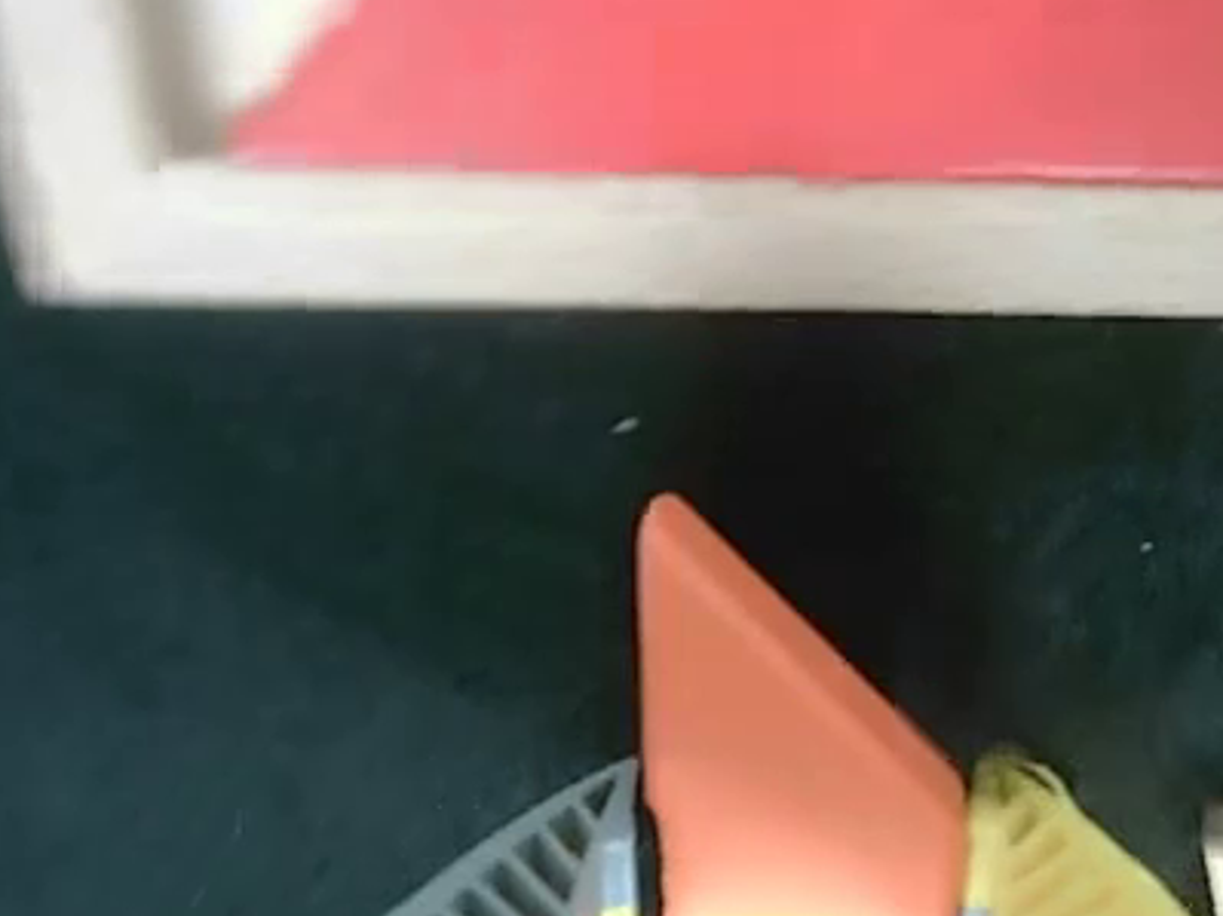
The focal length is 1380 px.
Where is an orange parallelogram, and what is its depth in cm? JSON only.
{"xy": [813, 819], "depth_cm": 12.8}
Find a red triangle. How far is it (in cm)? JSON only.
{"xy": [853, 29], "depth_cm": 12.1}
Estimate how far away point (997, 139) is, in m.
0.125
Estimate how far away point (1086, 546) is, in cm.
14.3
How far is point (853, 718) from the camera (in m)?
0.123
